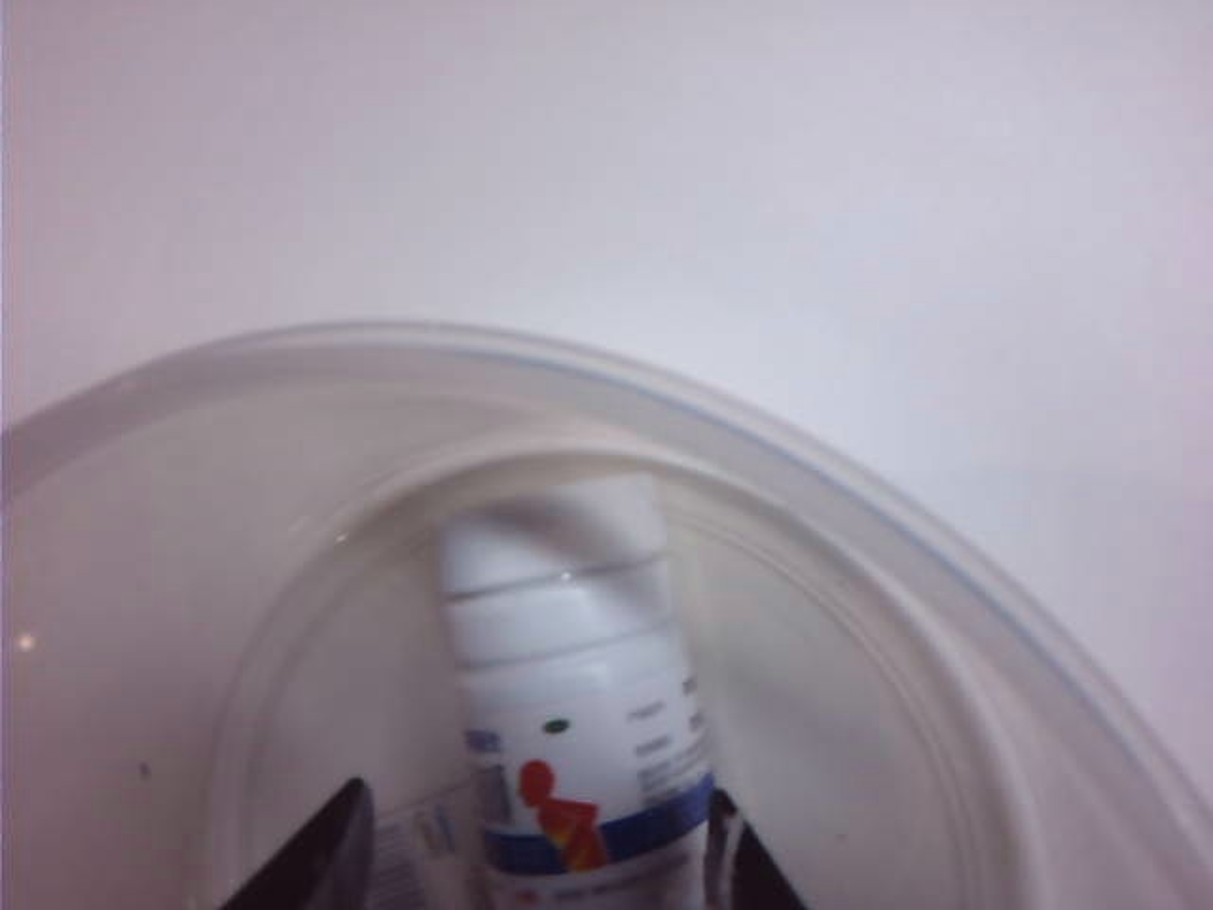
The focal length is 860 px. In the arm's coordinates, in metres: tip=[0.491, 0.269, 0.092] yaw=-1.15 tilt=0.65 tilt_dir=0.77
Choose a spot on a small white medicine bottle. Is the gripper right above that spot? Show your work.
Small white medicine bottle: at (565, 702)
Where the gripper would land: (552, 773)
Error right in the image ≈ 0.001 m
Error up in the image ≈ 0.008 m
Image right, in the arm's axes = (cos(yaw), sin(yaw)) = (cos(-1.15), sin(-1.15)) = (0.408, -0.913)
Image up, in the arm's axes = (-sin(yaw), cos(yaw)) = (0.913, 0.408)
Move = error right × image right + error up × image up = 0.001 × (0.408, -0.913) + 0.008 × (0.913, 0.408) = (0.008, 0.002) m
Goal = tip + move = (0.491, 0.269) + (0.008, 0.002) = (0.499, 0.271) m
Distance to move = √(0.008² + 0.002²) = 0.008 m
Lined up (within 0.02 m)? 0.008 < 0.02, so yes
